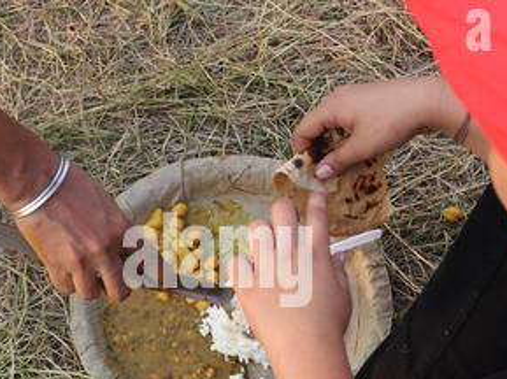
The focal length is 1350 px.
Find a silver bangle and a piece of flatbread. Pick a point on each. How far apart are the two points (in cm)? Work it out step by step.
Silver bangle: pixel (46, 190), depth ≈ 103.7 cm
Piece of flatbread: pixel (342, 190), depth ≈ 109.2 cm
Offset in the image plane ≈ 23.3 cm
Depth offset = 109.2 - 103.7 = 5.5 cm
Total distance = √(offset in the image plane² + depth offset²) = √(23.3² + 5.5²) = 23.9 cm
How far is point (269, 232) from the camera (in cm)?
93.9
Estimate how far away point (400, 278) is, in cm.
127.1
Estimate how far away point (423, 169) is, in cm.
132.9
